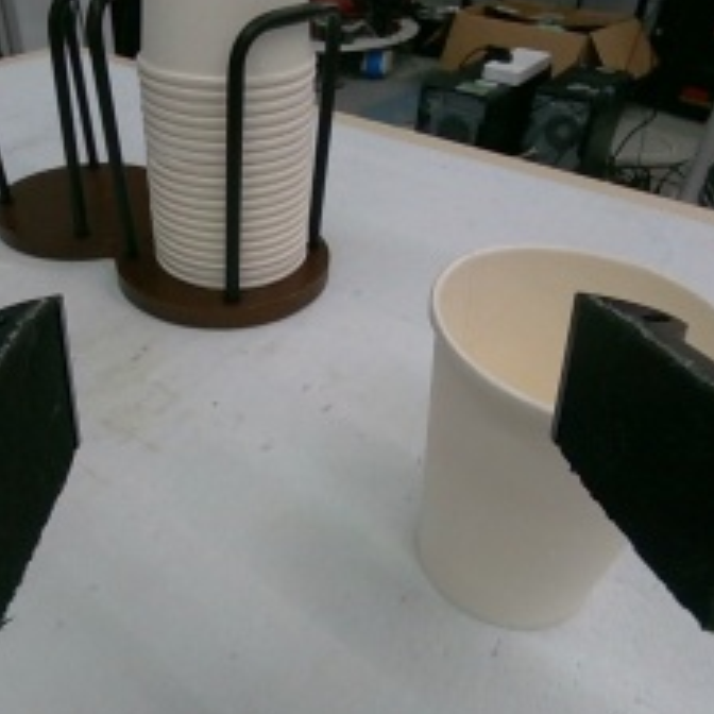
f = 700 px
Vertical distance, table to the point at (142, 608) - 0 centimeters
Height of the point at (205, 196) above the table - 6 centimeters
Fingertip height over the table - 11 centimeters
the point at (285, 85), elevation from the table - 10 centimeters
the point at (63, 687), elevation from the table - 0 centimeters
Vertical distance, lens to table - 18 centimeters
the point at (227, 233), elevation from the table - 5 centimeters
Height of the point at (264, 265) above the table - 2 centimeters
